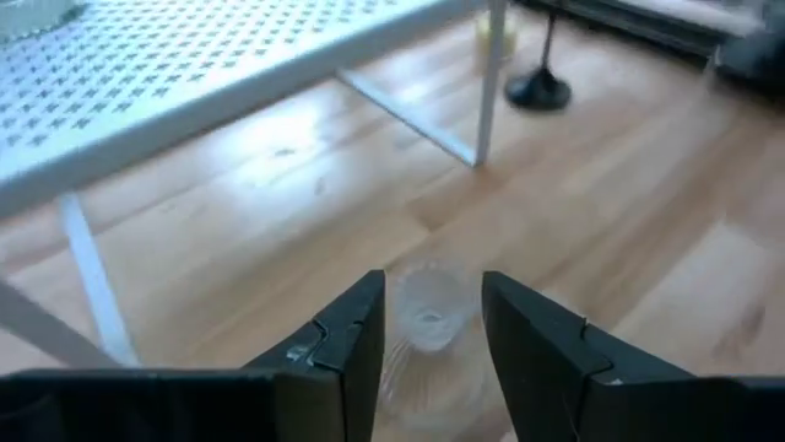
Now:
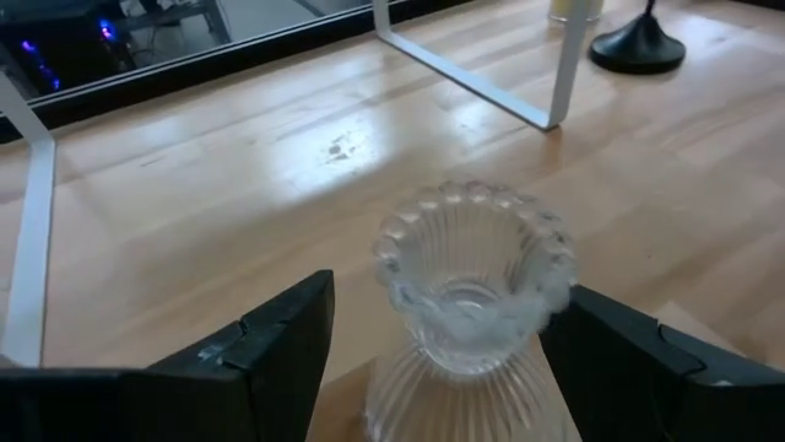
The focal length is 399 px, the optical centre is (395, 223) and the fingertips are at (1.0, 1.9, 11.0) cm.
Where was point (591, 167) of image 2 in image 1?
[504, 197]
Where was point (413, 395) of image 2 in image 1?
[405, 363]
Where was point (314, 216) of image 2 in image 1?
[315, 247]
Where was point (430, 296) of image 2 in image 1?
[413, 318]
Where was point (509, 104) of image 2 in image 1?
[446, 144]
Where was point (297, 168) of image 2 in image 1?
[295, 207]
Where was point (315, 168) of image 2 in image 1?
[309, 206]
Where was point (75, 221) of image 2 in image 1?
[125, 264]
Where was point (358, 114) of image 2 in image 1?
[334, 156]
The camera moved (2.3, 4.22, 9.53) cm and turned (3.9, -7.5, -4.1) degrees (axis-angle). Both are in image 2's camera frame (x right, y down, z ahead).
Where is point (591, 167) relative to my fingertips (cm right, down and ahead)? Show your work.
In image 1: (504, 197)
Lens distortion: small
With the camera's turn undone = (504, 197) rotated by (-3.9, 7.5, 4.1) degrees = (563, 234)
Disparity in y = 234 - 167 = 67 px
Pixels from centre = 234 - 223 = 11 px
Depth = (focal length * move down - pixels from centre * move ahead) / disparity = (399 * 4.22 - 11 * 9.53) / 67 = (1683.78 - 104.83) / 67 = 1578.95 / 67 = 23.6 cm
Right of the camera = (x - centre x) * depth / focal length = (591 - 395) * 23.6 / 399 = 11.6 cm
Down from the camera = (y - centre y) * depth / focal length = (167 - 223) * 23.6 / 399 = -3.3 cm
Offset = (right, down, depth) - fingertips = (11.6, -3.3, 23.6) - (1.0, 1.9, 11.0) = (10.6, -5.2, 12.6) cm
If I closed now, would that point be between the fingertips? no
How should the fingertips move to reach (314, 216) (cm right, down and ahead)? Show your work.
In image 1: (315, 247)
Lens distortion: small
With the camera's turn undone = (315, 247) rotated by (-3.9, 7.5, 4.1) degrees = (365, 270)
Disparity in y = 270 - 216 = 54 px
Pixels from centre = 270 - 223 = 47 px
Depth = (focal length * move down - pixels from centre * move ahead) / disparity = (399 * 4.22 - 47 * 9.53) / 54 = (1683.78 - 447.91) / 54 = 1235.87 / 54 = 22.9 cm
Right of the camera = (x - centre x) * depth / focal length = (314 - 395) * 22.9 / 399 = -4.6 cm
Down from the camera = (y - centre y) * depth / focal length = (216 - 223) * 22.9 / 399 = -0.4 cm
Offset = (right, down, depth) - fingertips = (-4.6, -0.4, 22.9) - (1.0, 1.9, 11.0) = (-5.6, -2.3, 11.9) cm
If I closed now, would that point be between the fingertips? no
